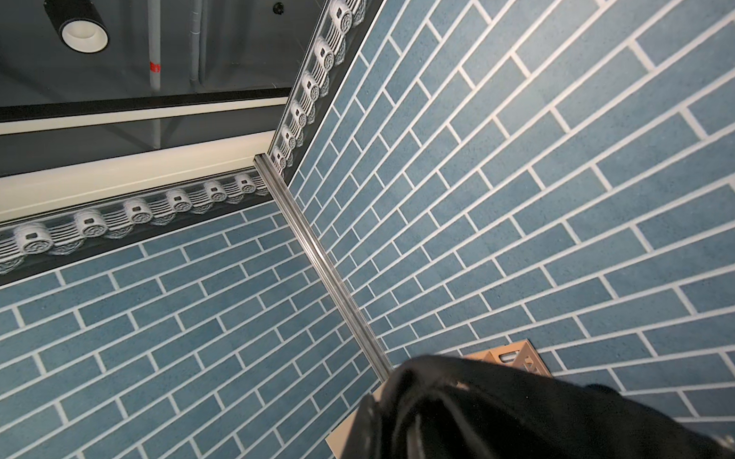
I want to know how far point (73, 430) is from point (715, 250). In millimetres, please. About 916 mm
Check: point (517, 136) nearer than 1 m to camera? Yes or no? Yes
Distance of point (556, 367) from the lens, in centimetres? About 50 cm
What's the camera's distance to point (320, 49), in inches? About 25 in
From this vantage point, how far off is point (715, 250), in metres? About 0.32 m
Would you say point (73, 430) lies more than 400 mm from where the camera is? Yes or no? Yes
